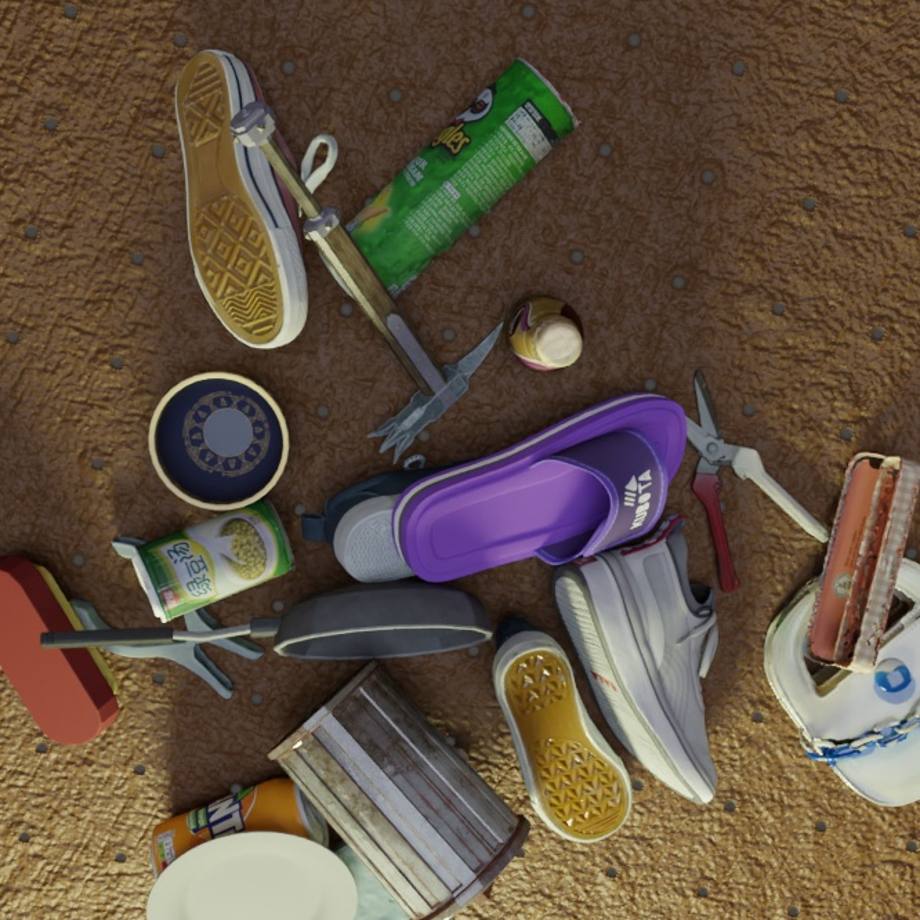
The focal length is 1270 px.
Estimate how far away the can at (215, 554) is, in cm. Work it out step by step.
Edges: (139, 582), (282, 523)
Real size across the view ~ 12.8 cm
Apparent size = sqrt((282 - 139)**2 + (582 - 523)**2) = 155 px
Distance from the camera = focal length * real size / apparent size = 1270 * 12.8 / 155 = 104.9 cm
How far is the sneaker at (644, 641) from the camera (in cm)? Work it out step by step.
Edges: (603, 551), (709, 801)
Real size across the view ~ 23.4 cm
Apparent size = sqrt((709 - 603)**2 + (801 - 551)**2) = 272 px
Distance from the camera = focal length * real size / apparent size = 1270 * 23.4 / 272 = 109.3 cm
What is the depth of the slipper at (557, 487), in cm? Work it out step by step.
Edges: (399, 554), (686, 431)
Real size across the view ~ 24.5 cm
Apparent size = sqrt((686 - 399)**2 + (554 - 431)**2) = 312 px
Distance from the camera = focal length * real size / apparent size = 1270 * 24.5 / 312 = 99.7 cm
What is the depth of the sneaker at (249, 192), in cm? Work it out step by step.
Edges: (230, 53), (258, 349)
Real size across the view ~ 23.5 cm
Apparent size = sqrt((258 - 230)**2 + (349 - 53)**2) = 297 px
Distance from the camera = focal length * real size / apparent size = 1270 * 23.5 / 297 = 100.5 cm
